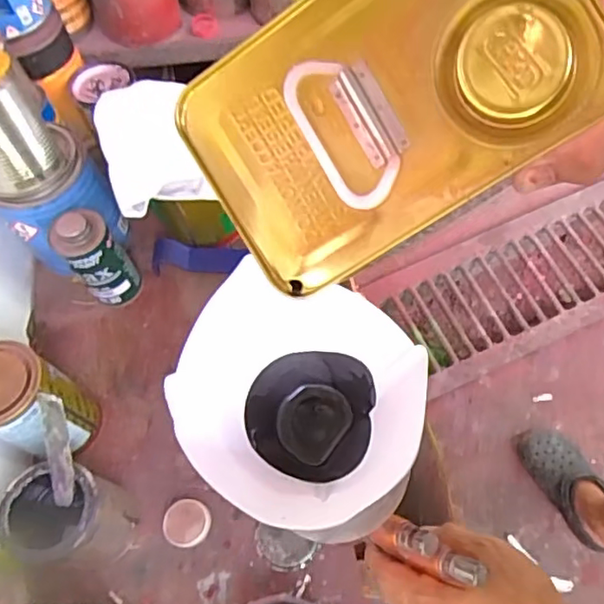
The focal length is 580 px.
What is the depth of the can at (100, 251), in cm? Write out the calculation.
Edges: (61, 215), (131, 301)
True span ≈ 11.4 cm
Span in the image = sqrt((131 - 61)^2 + (301 - 215)^2) = 111 px
Distance = focal length * true span / span in the image = 580 * 11.4 / 111 = 59.6 cm
